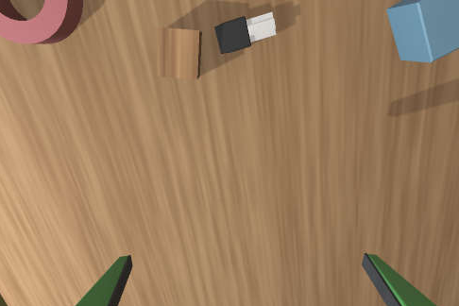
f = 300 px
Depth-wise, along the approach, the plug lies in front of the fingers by 8.4 centimeters.
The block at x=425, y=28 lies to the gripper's right.
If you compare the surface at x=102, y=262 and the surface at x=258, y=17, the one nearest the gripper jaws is the surface at x=258, y=17.
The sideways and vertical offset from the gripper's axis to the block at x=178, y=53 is 3.4 centimeters left and 7.7 centimeters up.
